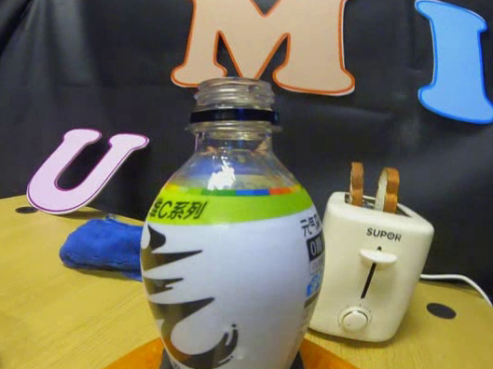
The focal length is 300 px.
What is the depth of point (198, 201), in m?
0.080
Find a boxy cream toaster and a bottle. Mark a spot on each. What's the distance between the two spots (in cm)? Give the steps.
Boxy cream toaster: pixel (378, 242), depth ≈ 28.4 cm
Bottle: pixel (233, 228), depth ≈ 7.6 cm
Gap across the image ≈ 15.2 cm
Depth gap = 28.4 − 7.6 = 20.8 cm
Distance = √(gap across the image² + depth gap²) = √(15.2² + 20.8²) = 25.8 cm
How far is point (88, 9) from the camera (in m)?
0.686
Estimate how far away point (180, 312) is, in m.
0.079
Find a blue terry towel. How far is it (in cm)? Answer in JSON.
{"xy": [101, 247], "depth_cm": 38.8}
